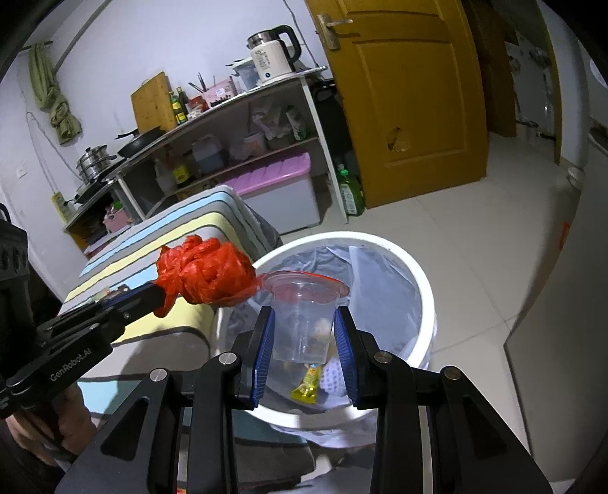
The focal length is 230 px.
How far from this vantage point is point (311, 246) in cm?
32.5

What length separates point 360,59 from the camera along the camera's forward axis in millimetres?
687

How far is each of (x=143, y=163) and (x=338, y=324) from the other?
1533mm

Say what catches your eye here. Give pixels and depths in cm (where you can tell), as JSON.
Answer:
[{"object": "red bag", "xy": [207, 276], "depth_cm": 13.0}, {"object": "yellow packet", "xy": [308, 384]}, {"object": "clear plastic cup", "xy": [302, 323]}, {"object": "striped cover", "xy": [168, 240]}, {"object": "open bin", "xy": [422, 289], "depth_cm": 20.2}]

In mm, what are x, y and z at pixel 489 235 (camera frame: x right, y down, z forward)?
(815, -85, 777)

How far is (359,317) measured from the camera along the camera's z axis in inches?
13.43

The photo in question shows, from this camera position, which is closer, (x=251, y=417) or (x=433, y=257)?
(x=251, y=417)

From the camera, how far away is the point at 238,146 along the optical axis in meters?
1.134

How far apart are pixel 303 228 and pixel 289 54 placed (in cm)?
83.6

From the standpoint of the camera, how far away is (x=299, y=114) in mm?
1076

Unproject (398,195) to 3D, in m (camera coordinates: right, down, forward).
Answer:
(0.496, -0.311, 1.109)

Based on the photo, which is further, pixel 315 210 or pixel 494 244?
pixel 315 210

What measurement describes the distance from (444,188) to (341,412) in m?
1.312

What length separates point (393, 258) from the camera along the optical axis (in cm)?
25.7

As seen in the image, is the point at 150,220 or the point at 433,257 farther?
the point at 433,257

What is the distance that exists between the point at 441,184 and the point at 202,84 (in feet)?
4.403

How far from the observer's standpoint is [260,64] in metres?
0.652

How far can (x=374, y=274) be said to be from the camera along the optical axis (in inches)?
11.58
